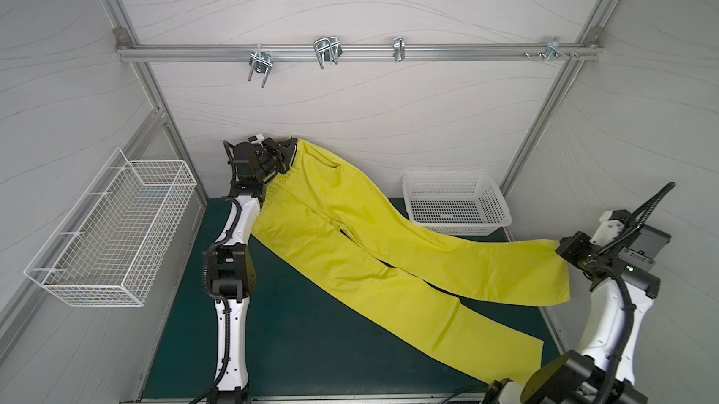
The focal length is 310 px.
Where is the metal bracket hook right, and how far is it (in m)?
(554, 50), 0.777 m
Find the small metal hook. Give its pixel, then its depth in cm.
(399, 50), 80.0 cm
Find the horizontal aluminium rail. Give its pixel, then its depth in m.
(124, 52), 0.787 m
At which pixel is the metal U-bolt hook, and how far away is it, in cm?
(262, 61), 79.9 cm
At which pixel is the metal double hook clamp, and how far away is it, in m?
(329, 49), 0.781 m
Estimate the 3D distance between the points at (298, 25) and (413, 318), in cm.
87.3
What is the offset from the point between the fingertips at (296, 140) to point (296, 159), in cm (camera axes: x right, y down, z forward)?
-0.2, 5.5, 1.6
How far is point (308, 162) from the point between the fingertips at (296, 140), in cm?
7.5
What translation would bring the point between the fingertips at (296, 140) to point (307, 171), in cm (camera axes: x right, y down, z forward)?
3.1, 9.0, 2.7
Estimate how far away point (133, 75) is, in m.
0.85
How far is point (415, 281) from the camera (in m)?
0.99
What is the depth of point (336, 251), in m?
1.07
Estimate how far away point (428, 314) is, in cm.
94.1
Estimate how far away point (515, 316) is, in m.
0.94
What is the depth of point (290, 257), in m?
1.07
